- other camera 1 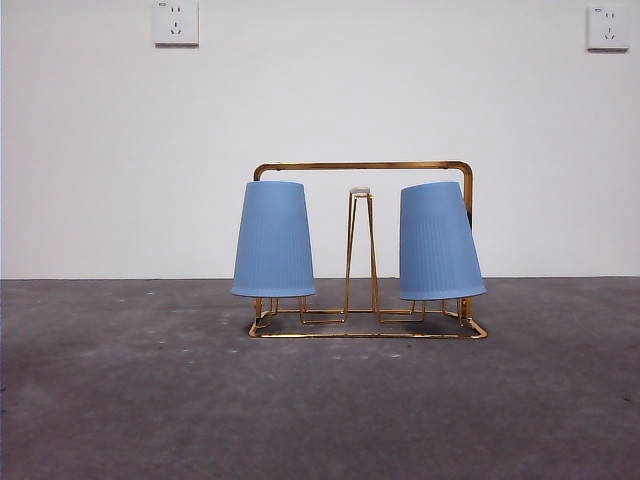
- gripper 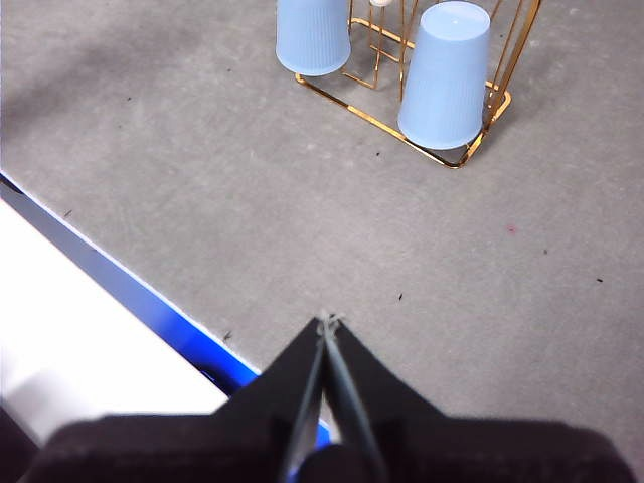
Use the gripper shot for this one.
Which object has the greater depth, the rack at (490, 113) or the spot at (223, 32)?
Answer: The spot at (223, 32).
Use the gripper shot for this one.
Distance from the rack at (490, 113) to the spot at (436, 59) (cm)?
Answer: Roughly 13.5 cm.
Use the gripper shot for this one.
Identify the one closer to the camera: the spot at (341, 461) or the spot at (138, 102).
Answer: The spot at (341, 461).
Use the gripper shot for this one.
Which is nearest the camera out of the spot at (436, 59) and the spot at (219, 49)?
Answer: The spot at (436, 59).
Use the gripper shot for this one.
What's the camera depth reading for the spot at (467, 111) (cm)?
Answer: Roughly 41.2 cm.
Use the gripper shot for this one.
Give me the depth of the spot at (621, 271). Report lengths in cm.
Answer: Roughly 42.8 cm.
